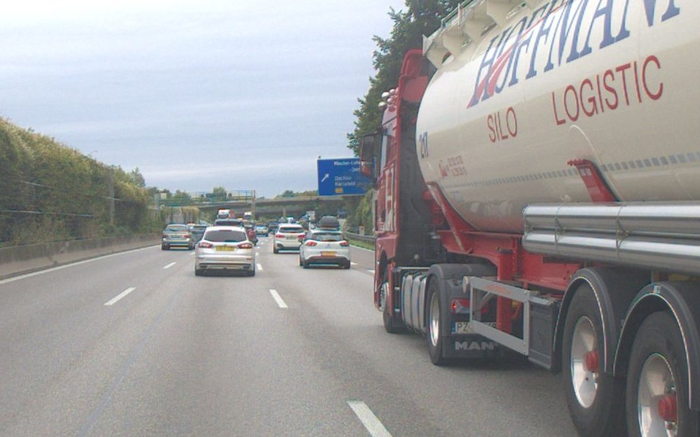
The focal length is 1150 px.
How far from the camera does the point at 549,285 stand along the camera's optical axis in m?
10.6

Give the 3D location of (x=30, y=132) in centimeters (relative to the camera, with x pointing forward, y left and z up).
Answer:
(4199, 1188, 307)

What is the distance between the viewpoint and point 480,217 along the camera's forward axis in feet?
42.1

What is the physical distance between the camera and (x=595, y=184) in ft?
28.1

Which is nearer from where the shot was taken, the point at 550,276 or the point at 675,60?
the point at 675,60

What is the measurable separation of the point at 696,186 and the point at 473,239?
6860 millimetres

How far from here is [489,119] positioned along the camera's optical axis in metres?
10.8

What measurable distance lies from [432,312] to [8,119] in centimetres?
2803

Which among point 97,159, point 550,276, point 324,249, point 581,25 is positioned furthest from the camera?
point 97,159

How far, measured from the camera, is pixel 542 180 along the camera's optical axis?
9.80 meters

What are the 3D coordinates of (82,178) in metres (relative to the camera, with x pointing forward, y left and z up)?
(51.56, 12.22, 1.75)

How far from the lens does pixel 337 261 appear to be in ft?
136

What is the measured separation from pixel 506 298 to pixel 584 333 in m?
2.34

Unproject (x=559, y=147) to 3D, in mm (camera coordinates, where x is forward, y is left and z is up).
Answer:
(8940, -1578, 514)

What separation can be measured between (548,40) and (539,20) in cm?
44

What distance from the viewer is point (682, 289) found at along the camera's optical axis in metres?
6.73

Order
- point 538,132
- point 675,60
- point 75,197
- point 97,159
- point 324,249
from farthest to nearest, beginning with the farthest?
point 97,159, point 75,197, point 324,249, point 538,132, point 675,60

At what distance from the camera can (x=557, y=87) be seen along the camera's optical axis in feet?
28.4

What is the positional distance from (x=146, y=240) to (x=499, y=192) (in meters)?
66.4

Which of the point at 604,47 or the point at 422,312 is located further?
the point at 422,312

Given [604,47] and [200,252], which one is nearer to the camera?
[604,47]

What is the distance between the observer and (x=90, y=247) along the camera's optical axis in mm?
51180

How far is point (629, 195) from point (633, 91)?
1060 mm
